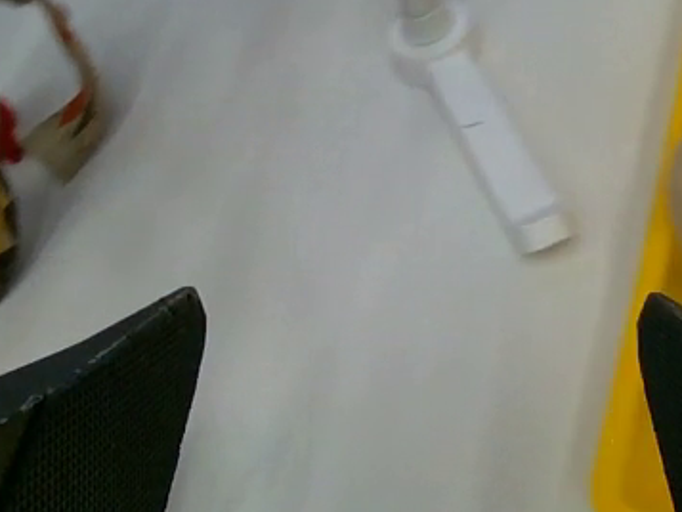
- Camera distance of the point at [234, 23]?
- About 598 mm.
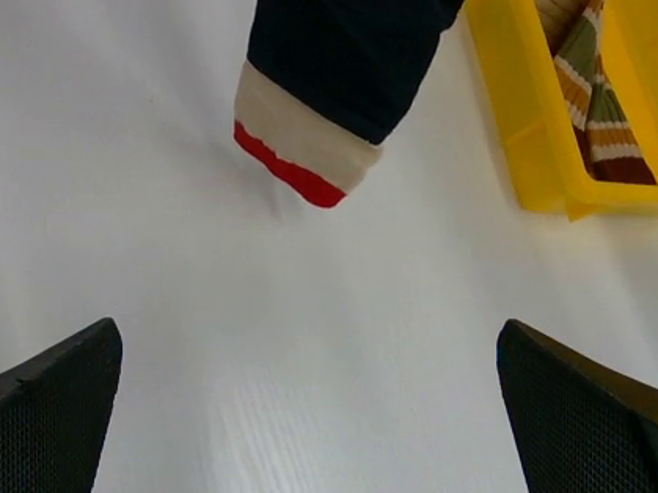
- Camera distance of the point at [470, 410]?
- About 360 mm.
